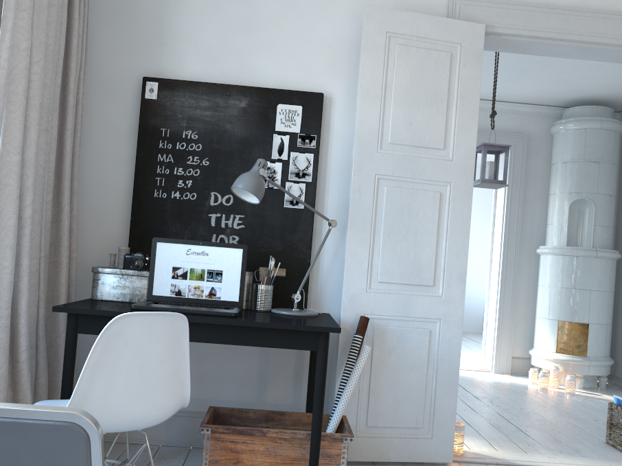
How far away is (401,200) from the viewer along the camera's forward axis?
10.3ft

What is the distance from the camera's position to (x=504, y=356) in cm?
628

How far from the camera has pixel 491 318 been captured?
645 cm

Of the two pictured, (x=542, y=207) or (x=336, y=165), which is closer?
(x=336, y=165)

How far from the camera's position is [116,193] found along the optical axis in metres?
3.22

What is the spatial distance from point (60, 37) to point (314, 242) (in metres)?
1.57

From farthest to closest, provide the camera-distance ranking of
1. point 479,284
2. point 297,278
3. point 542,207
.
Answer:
point 479,284 > point 542,207 > point 297,278

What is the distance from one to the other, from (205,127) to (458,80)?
1.36m

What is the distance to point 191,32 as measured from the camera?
327 centimetres

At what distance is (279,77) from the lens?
3.28 meters

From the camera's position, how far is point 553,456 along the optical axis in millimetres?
3461

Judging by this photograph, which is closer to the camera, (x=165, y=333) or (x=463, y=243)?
(x=165, y=333)

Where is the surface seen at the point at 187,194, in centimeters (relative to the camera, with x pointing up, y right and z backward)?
(20, -64, -318)

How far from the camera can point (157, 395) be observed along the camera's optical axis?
1.99m

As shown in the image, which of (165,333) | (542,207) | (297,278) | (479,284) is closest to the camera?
(165,333)

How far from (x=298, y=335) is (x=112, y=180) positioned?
1.41 metres

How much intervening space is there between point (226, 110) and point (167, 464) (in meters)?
1.79

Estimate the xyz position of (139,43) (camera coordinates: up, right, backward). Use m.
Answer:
(1.00, -0.91, -3.25)

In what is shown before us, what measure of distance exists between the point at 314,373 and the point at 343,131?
129 centimetres

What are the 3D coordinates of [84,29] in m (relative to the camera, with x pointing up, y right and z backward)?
(1.03, -1.14, -3.10)

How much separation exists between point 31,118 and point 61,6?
62 cm

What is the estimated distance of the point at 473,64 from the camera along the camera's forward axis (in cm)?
325

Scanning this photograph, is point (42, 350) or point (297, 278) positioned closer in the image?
point (42, 350)
